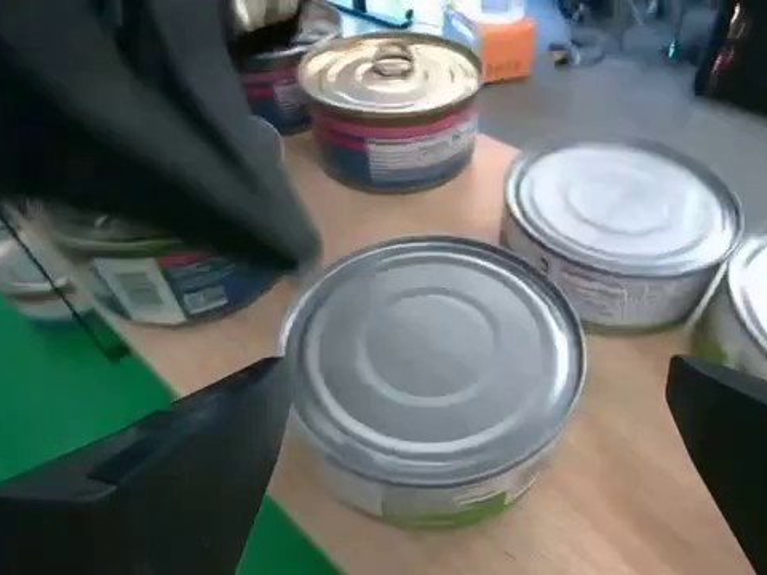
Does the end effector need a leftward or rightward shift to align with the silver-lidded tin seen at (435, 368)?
Left, that's it.
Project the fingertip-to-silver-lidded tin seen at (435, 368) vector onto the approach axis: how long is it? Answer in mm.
Estimated 21 mm.
